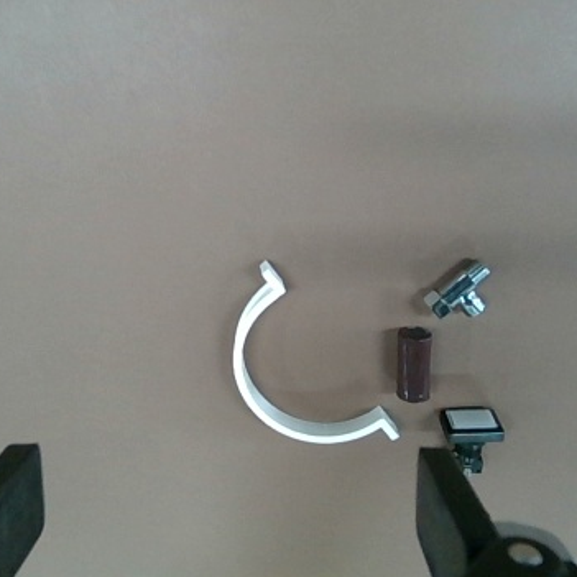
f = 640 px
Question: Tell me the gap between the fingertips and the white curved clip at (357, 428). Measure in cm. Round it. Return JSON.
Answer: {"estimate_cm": 43}

